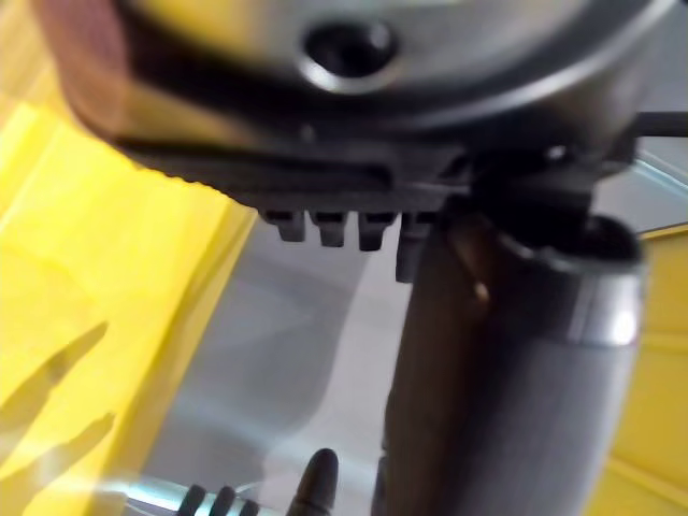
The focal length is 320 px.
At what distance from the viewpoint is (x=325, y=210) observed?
0.076 metres

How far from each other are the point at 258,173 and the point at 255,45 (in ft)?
0.066

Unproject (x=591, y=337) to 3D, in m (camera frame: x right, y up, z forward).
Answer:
(0.033, -0.009, 0.046)

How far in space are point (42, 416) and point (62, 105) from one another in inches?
7.25

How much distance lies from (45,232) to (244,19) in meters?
0.158

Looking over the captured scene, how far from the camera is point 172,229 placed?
11.07 inches

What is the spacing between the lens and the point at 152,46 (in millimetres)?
42

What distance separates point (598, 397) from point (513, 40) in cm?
5.2

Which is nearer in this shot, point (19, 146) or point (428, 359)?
point (428, 359)

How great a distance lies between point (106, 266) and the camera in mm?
203

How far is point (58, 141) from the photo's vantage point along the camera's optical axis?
0.418 ft

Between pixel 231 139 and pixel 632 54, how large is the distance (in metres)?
0.059

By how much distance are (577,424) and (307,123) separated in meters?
0.061

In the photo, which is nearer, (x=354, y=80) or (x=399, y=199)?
(x=354, y=80)

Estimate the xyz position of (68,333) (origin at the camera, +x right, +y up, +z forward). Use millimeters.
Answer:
(-171, -35, 190)

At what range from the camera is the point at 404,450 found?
6.7 centimetres

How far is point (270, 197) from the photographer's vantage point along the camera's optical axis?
0.069 metres

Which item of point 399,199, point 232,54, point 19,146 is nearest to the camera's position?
point 232,54

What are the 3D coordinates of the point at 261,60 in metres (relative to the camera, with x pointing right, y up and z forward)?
(-0.013, 0.029, 0.044)

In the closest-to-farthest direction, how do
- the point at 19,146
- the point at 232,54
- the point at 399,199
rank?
the point at 232,54
the point at 399,199
the point at 19,146

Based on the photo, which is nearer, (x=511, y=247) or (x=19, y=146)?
(x=511, y=247)

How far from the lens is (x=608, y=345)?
1.81 inches

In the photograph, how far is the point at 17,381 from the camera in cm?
15.7
